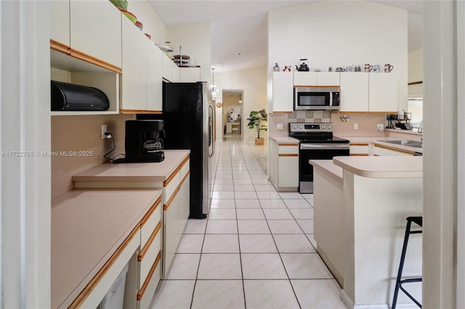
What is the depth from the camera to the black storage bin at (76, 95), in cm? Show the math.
Edge pixels: (50, 98), (108, 98)
True size across the view ≈ 28.9 cm
Apparent size = 108 − 50 = 58 px
Focal length ≈ 280 px
Distance = focal length × true size / apparent size = 280 × 28.9 / 58 = 139.5 cm
